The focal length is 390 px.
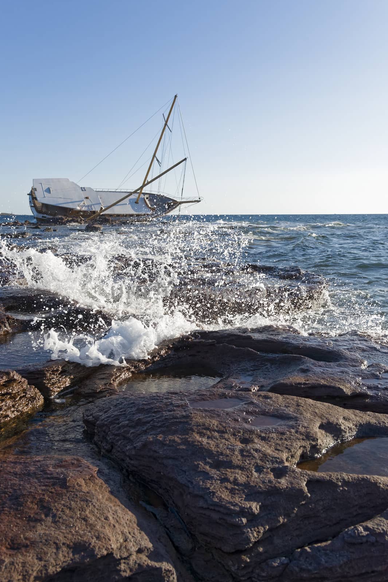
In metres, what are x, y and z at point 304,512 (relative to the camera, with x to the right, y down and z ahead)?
(0.60, 1.21, 2.11)

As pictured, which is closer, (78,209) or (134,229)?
(134,229)

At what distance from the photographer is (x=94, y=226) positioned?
103ft

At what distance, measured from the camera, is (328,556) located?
1.91 metres

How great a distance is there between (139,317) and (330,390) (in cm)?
338

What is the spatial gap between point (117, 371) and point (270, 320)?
3.57 metres

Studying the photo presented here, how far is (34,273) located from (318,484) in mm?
9062

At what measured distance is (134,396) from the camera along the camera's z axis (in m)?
3.31

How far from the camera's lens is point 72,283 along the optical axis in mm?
8773

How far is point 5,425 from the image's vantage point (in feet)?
10.8

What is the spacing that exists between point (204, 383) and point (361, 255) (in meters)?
14.4

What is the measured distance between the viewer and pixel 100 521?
1982 mm

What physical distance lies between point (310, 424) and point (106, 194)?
149 feet

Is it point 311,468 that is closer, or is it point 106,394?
point 311,468

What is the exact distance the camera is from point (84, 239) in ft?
72.4

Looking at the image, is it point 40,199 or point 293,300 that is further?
point 40,199

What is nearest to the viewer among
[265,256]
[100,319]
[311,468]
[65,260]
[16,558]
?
[16,558]

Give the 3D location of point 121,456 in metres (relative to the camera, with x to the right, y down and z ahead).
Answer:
(-0.50, 1.14, 2.66)

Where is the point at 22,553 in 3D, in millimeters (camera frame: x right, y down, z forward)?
(-784, 1196, 1765)

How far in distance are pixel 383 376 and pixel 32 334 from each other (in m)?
4.56

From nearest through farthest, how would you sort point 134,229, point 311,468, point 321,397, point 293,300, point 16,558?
point 16,558 < point 311,468 < point 321,397 < point 293,300 < point 134,229

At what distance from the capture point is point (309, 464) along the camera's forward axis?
2.62 metres

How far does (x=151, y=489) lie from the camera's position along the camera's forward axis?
2457 mm
